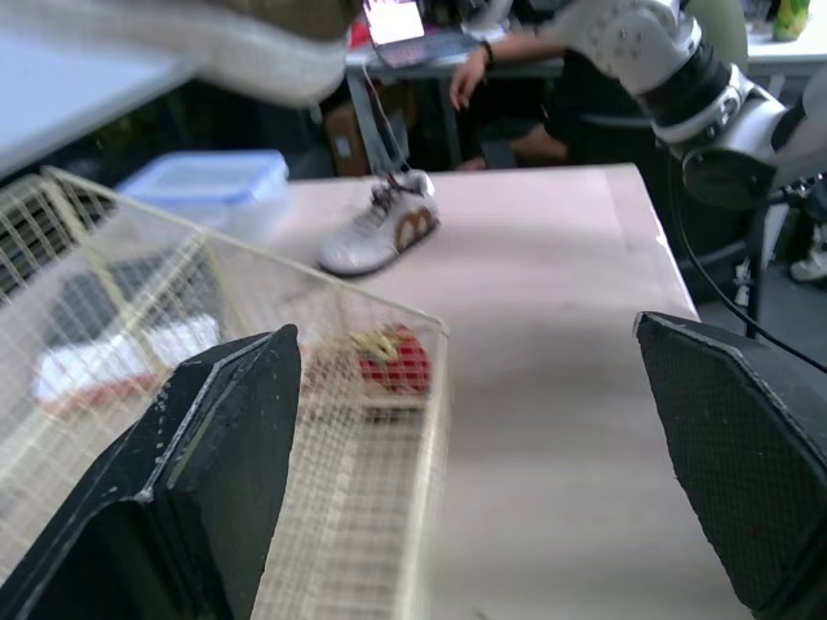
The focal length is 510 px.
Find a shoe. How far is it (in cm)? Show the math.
Position in the image: (401, 216)
Edges: (366, 211), (399, 255)
Size in pixels = sqrt((399 - 366)**2 + (255 - 211)**2) = 55 px
Physical size ~ 6.1 cm
Depth = focal length * physical size / size in pixels = 510 * 6.1 / 55 = 56.6 cm
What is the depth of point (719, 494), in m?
0.07
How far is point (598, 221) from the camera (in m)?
0.58
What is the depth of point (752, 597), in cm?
6.8
